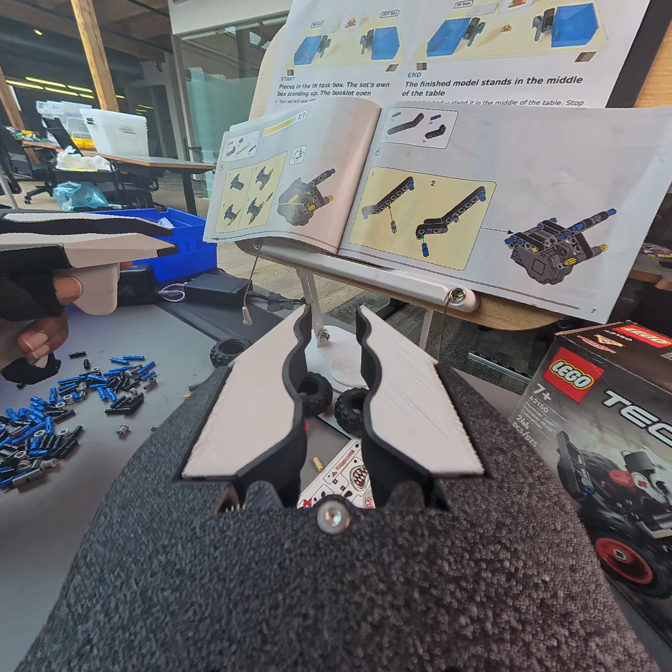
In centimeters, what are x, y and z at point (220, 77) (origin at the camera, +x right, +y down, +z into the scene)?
(-184.7, -413.3, 451.4)

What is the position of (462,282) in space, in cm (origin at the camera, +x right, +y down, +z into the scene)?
(9.3, -3.9, 20.6)

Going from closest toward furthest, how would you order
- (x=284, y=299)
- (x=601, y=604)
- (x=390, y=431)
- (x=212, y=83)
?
1. (x=601, y=604)
2. (x=390, y=431)
3. (x=284, y=299)
4. (x=212, y=83)

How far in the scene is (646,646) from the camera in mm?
174

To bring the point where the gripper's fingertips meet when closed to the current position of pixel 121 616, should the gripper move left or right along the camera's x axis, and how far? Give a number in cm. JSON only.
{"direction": "left", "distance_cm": 3.1}

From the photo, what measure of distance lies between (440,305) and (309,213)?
13.2 centimetres

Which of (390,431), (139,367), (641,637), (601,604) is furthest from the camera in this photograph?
(139,367)

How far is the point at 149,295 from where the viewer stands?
0.482 m

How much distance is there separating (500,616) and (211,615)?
4.2cm

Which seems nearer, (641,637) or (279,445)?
(279,445)

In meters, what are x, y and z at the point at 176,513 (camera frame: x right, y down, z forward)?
(-0.032, 0.035, 0.056)

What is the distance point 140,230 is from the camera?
0.234 m

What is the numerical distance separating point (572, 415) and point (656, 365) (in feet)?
0.187

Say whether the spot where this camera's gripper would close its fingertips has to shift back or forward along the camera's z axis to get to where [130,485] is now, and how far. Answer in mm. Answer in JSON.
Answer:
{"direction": "back", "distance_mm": 92}

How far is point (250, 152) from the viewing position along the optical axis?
0.295 m

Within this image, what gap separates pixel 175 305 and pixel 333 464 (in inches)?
15.90

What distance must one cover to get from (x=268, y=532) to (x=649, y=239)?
2612 millimetres

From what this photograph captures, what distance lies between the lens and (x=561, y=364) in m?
0.210

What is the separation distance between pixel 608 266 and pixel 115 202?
11.737 ft

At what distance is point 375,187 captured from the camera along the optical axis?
233mm

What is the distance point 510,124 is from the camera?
0.194 m

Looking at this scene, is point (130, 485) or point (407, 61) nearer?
point (130, 485)

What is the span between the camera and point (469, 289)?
202mm

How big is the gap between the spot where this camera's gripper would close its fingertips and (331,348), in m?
0.258

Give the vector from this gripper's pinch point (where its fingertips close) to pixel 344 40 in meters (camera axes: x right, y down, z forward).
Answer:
(0.008, -0.249, 0.099)

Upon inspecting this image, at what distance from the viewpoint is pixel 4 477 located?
0.225 m

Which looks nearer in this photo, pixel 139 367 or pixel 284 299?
pixel 139 367
